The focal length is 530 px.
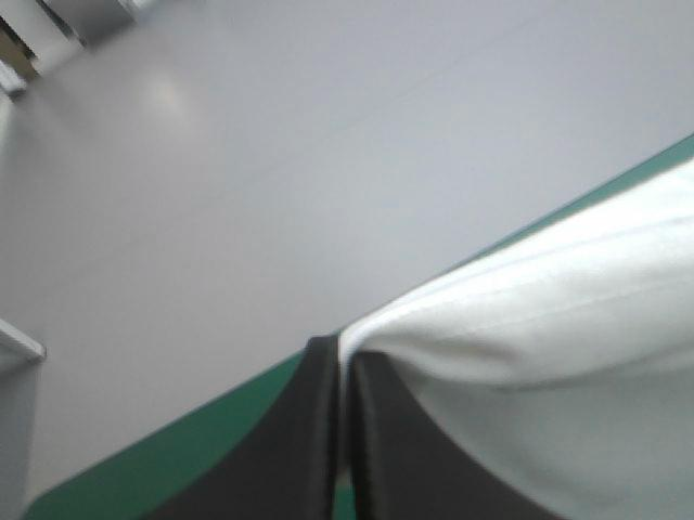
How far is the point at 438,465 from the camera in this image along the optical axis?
70 mm

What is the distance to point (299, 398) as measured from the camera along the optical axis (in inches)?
3.51

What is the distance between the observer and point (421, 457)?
0.236 ft

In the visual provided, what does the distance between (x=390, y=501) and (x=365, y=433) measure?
1.9cm

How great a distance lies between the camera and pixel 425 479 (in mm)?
67

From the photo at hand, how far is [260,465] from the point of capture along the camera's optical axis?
0.070 meters

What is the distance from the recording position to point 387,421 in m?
0.082

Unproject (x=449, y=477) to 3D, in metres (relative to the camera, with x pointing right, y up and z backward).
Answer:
(0.013, -0.030, -0.067)

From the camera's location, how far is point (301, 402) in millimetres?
88

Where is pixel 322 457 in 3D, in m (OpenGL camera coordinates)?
(-0.003, -0.031, -0.075)

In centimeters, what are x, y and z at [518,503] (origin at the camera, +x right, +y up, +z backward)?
(2.0, -3.1, -6.1)

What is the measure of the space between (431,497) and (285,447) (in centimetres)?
2.2

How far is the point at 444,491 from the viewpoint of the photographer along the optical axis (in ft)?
0.210

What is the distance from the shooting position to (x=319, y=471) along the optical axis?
0.070 meters
